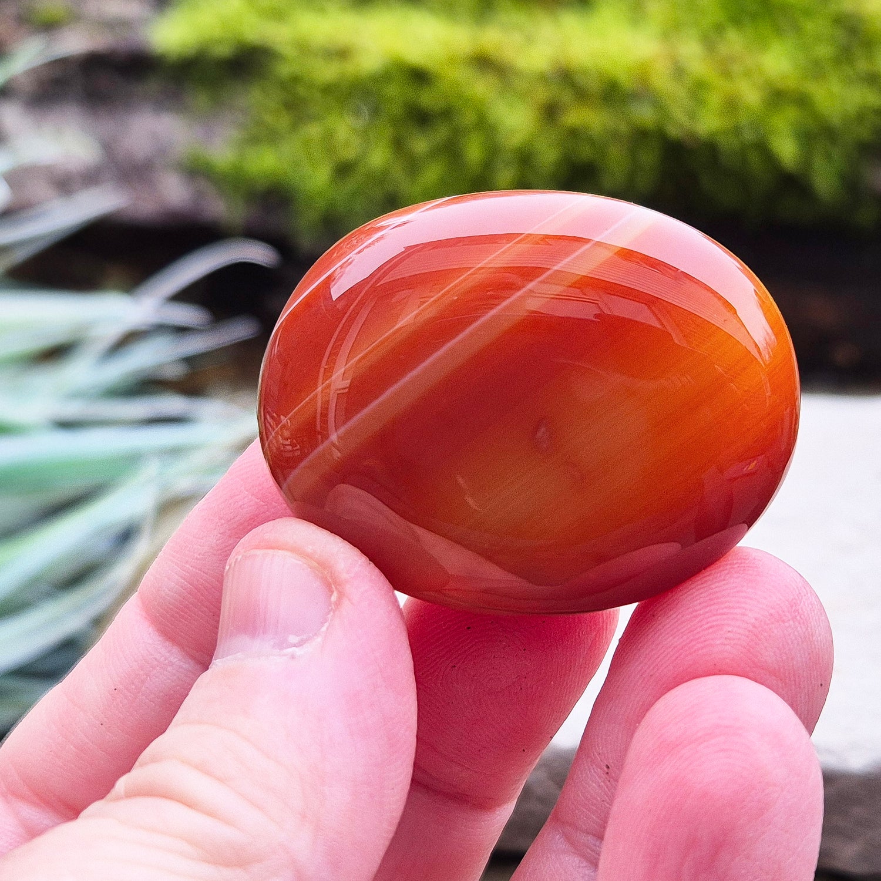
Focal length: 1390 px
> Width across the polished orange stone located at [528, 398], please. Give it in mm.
55 mm.
